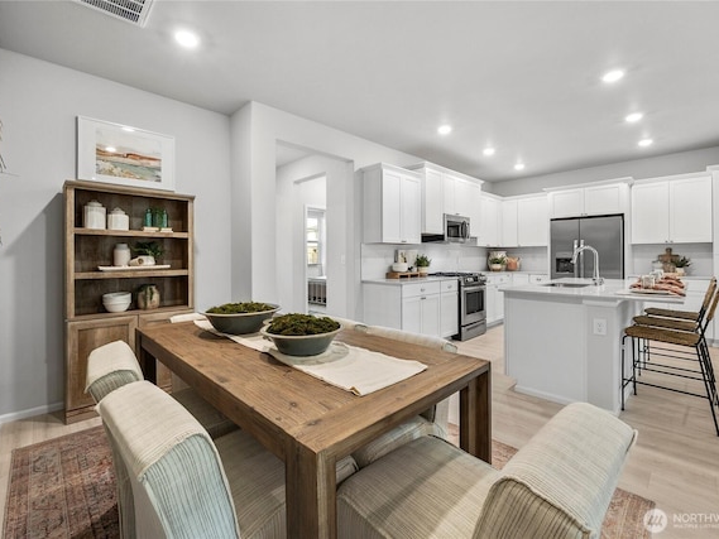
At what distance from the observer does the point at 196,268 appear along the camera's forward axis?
11.2ft

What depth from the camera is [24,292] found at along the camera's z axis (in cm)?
255

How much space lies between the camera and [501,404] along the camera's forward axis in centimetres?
277

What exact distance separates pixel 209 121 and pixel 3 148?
1580mm

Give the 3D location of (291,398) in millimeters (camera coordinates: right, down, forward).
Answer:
(-185, 348, 959)

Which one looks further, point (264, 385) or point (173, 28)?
point (173, 28)

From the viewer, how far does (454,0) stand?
2121 millimetres

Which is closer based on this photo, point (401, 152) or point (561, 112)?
point (561, 112)

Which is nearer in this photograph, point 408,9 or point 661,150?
point 408,9

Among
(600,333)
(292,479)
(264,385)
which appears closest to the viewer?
(292,479)

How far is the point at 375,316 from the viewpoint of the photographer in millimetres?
4398

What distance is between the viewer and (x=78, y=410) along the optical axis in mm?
2492

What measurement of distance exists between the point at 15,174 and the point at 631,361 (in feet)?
16.3

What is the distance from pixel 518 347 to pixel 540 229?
3912mm

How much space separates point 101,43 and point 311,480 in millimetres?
3137

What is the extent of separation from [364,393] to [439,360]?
413 mm

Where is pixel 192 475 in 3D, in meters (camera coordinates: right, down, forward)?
(-0.33, 0.40, 0.69)

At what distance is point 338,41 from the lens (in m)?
2.51

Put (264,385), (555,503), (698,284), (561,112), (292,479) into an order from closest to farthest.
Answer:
(555,503) → (292,479) → (264,385) → (561,112) → (698,284)

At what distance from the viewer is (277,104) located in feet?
11.3

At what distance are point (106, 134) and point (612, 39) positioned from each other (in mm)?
3879

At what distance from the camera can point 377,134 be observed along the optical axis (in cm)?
435

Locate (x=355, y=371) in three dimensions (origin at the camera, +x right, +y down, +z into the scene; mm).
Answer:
(-13, 332, 1154)
